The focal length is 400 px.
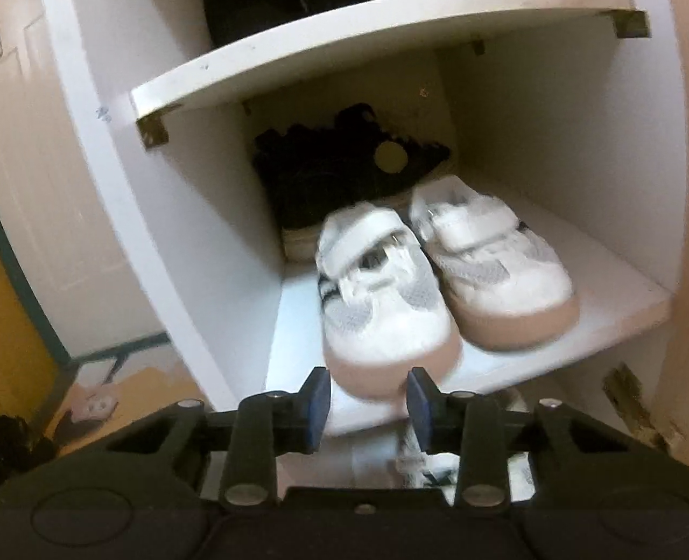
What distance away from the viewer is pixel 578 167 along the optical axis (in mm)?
254

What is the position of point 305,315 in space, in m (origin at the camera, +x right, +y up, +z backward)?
(-0.032, -0.029, -0.331)

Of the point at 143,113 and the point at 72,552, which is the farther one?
the point at 143,113

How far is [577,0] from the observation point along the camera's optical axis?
15.1cm

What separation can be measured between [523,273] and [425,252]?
72 millimetres

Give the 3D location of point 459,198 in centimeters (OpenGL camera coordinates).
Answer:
(9.3, 6.6, -31.3)

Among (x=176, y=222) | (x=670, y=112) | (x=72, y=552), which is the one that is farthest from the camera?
(x=176, y=222)

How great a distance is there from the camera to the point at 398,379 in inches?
8.75

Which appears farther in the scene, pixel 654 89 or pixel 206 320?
pixel 206 320

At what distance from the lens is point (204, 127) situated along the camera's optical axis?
0.281 m

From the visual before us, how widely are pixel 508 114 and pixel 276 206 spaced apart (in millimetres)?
257

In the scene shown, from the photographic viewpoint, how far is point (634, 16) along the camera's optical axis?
0.439 ft

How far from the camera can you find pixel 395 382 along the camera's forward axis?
0.223 meters

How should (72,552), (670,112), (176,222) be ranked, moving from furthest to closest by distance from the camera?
(176,222)
(670,112)
(72,552)

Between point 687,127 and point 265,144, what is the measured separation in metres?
0.376

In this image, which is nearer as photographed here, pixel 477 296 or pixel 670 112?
pixel 670 112

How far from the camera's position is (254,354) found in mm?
271

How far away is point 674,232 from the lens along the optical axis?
167mm

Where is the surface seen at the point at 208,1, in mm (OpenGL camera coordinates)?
(-142, 280, -317)

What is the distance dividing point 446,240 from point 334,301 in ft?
0.276

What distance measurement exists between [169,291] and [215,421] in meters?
0.129

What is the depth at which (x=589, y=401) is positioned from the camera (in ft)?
1.045

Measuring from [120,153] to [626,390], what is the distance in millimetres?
374
